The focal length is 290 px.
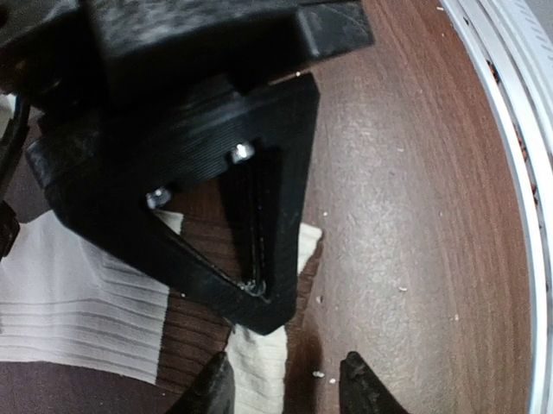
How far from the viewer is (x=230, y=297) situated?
8.1cm

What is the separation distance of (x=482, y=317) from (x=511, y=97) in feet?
0.468

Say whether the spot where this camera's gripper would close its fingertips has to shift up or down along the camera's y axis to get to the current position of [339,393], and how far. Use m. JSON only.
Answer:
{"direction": "down", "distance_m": 0.023}

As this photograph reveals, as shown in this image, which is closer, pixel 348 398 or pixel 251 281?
pixel 348 398

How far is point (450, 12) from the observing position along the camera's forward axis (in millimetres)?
156

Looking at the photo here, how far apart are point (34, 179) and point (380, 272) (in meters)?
0.185

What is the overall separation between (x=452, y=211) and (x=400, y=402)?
0.307 ft

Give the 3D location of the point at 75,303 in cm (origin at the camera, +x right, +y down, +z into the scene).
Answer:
(-9.8, 4.1, 10.8)

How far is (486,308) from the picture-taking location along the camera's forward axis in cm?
11.7

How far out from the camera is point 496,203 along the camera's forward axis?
12.8 cm

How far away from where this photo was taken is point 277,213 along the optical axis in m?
0.078

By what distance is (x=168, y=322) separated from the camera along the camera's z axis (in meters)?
0.109

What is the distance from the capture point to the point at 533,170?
0.434 ft

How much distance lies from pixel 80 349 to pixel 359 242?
13.9 cm

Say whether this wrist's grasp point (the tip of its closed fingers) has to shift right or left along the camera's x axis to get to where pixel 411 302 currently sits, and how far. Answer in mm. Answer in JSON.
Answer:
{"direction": "right", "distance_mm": 55}

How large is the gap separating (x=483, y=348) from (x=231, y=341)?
12.3 centimetres

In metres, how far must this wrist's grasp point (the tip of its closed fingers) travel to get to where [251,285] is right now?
0.032

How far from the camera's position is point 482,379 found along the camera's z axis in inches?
4.29

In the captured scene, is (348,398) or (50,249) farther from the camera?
(50,249)

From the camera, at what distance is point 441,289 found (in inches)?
4.64

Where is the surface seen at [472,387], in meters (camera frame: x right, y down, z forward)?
(0.095, 0.087, 0.108)

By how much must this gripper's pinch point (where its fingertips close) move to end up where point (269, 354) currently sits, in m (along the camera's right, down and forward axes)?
(-0.007, 0.002, 0.014)

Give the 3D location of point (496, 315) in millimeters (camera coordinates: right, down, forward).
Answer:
(109, 51, 116)

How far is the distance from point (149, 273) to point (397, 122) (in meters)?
0.128
